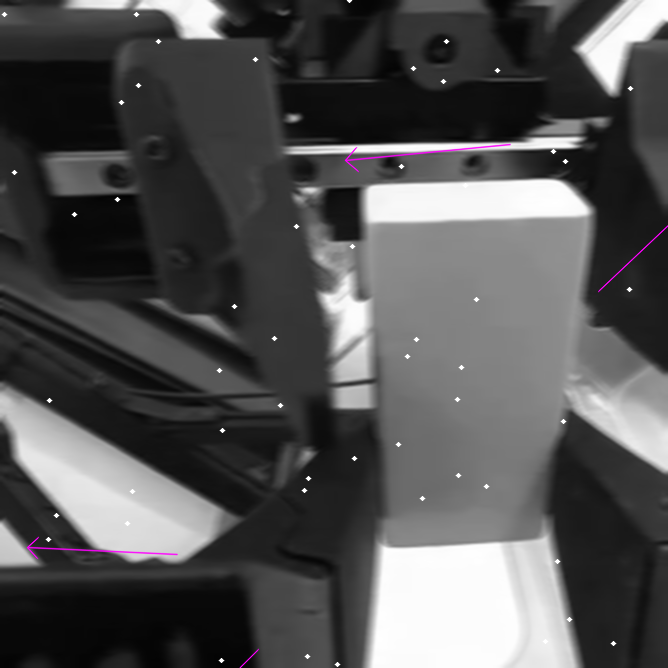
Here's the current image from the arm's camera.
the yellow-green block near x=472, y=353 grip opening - 2.9 centimetres.
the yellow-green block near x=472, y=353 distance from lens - 8.8 centimetres.
